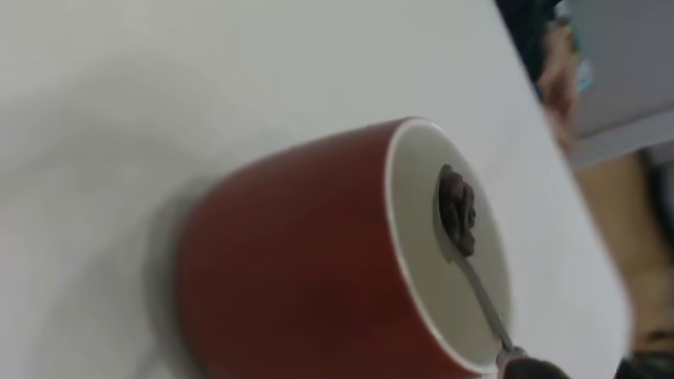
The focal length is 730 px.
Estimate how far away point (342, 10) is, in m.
0.42
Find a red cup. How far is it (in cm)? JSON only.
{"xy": [302, 275], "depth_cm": 20.8}
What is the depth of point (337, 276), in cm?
20.4
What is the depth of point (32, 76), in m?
0.23
